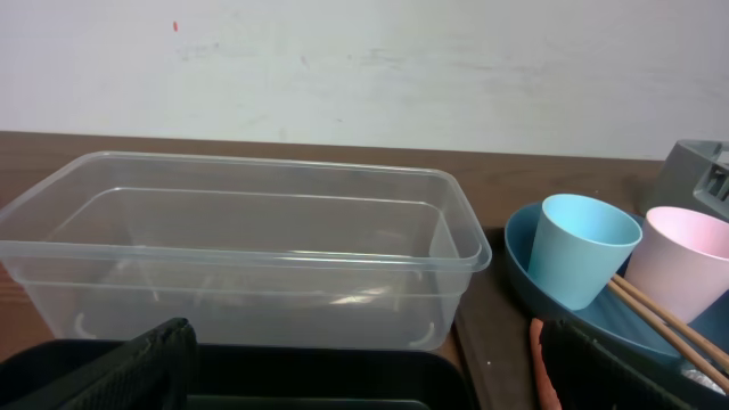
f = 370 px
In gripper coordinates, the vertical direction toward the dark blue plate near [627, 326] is down.
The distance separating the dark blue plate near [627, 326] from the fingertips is 12.8 inches.
